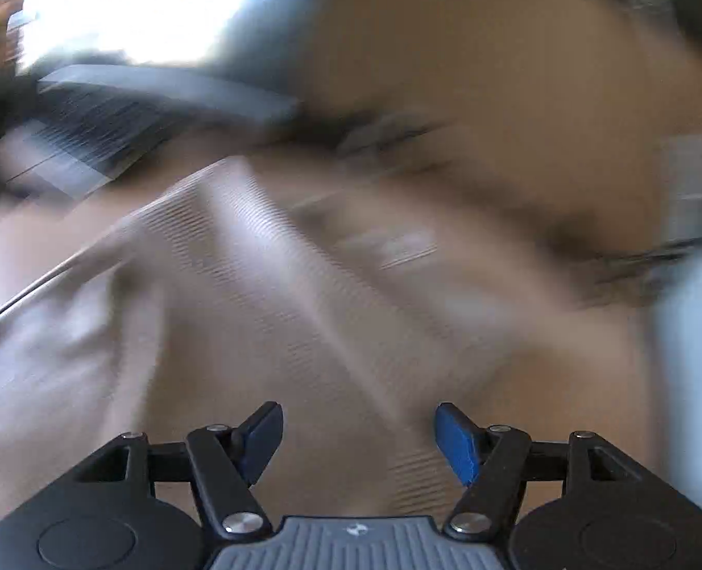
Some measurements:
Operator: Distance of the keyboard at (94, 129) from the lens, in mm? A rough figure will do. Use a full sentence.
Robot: The camera's distance to the keyboard at (94, 129) comes out to 365 millimetres.
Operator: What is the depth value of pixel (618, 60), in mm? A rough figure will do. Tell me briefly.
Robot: Pixel (618, 60) has a depth from the camera of 261 millimetres.
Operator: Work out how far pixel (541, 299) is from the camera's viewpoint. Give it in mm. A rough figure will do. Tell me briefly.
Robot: Pixel (541, 299) has a depth from the camera of 321 millimetres.
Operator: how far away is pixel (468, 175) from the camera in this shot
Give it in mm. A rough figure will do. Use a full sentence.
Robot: Relative to the camera, pixel (468, 175) sits at a depth of 413 millimetres.
